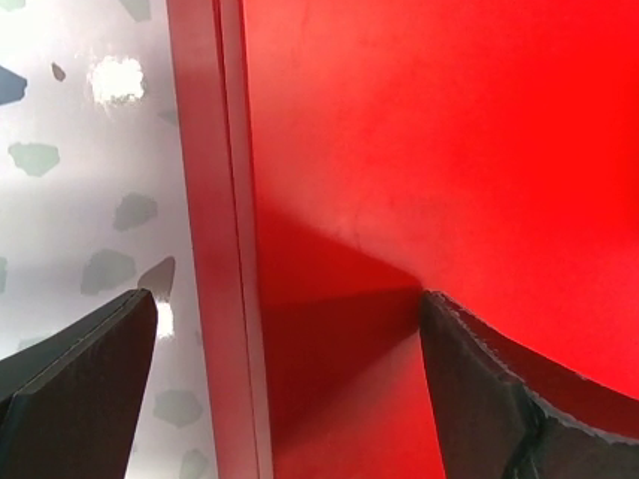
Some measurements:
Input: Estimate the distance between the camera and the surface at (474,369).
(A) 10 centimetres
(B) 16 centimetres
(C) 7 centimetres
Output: (A)
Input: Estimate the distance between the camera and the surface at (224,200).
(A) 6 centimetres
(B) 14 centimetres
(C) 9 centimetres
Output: (B)
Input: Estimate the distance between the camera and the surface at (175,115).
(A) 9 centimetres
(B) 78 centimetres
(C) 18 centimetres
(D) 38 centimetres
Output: (C)
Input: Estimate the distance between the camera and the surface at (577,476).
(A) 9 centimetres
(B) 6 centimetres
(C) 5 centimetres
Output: (B)
